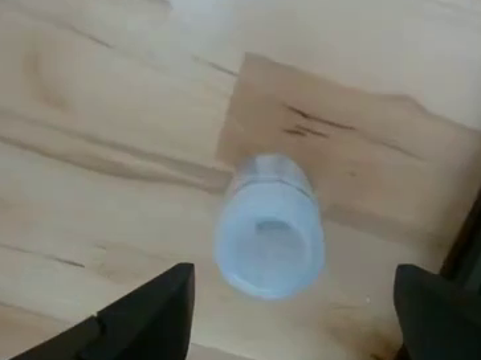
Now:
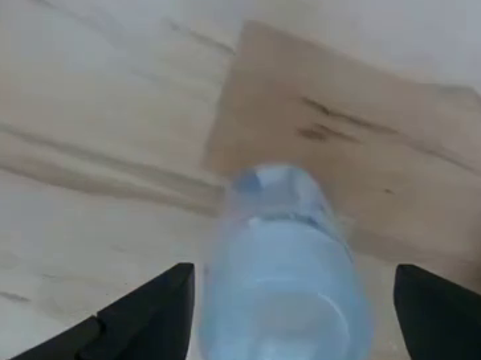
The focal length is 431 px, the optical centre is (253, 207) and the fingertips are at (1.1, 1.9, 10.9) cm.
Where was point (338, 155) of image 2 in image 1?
[315, 147]
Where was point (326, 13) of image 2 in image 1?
[302, 46]
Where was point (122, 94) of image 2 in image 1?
[158, 107]
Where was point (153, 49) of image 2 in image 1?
[181, 75]
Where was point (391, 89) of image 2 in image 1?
[351, 98]
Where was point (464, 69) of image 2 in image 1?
[404, 83]
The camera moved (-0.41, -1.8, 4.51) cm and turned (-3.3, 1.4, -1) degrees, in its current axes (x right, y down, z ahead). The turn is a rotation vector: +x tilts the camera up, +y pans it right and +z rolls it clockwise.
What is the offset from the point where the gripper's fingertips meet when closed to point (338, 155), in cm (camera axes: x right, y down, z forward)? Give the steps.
Match in image 1: (315, 147)
Lens distortion: small
With the camera's turn undone = (315, 147) rotated by (3.3, -1.4, 1) degrees = (306, 123)
Disparity in x = 306 - 338 = -32 px
Pixels from centre = 306 - 253 = 53 px
Depth = (focal length · move right - pixels from centre · move ahead) / disparity = (431 · (-0.41) - 53 · 4.51) / (-32) = (-176.71 - 239.03) / (-32) = -415.74 / (-32) = 13.0 cm
Right of the camera = (x - centre x) · depth / focal length = (338 - 253) · 13.0 / 431 = 2.6 cm
Down from the camera = (y - centre y) · depth / focal length = (155 - 207) · 13.0 / 431 = -1.6 cm
From the fingertips = (right, down, depth) - fingertips = (2.6, -1.6, 13.0) - (1.1, 1.9, 10.9) = (1.5, -3.5, 2.1) cm
Is that point where the fingertips would close? no
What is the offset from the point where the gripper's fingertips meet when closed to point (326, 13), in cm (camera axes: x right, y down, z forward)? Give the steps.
Match in image 1: (302, 46)
Lens distortion: small
With the camera's turn undone = (302, 46) rotated by (3.3, -1.4, 1) degrees = (295, 18)
Disparity in x = 295 - 326 = -31 px
Pixels from centre = 295 - 253 = 42 px
Depth = (focal length · move right - pixels from centre · move ahead) / disparity = (431 · (-0.41) - 42 · 4.51) / (-31) = (-176.71 - 189.42) / (-31) = -366.13 / (-31) = 11.8 cm
Right of the camera = (x - centre x) · depth / focal length = (326 - 253) · 11.8 / 431 = 2.0 cm
Down from the camera = (y - centre y) · depth / focal length = (13 - 207) · 11.8 / 431 = -5.3 cm
From the fingertips = (right, down, depth) - fingertips = (2.0, -5.3, 11.8) - (1.1, 1.9, 10.9) = (0.9, -7.2, 0.9) cm
Is that point where the fingertips would close? no
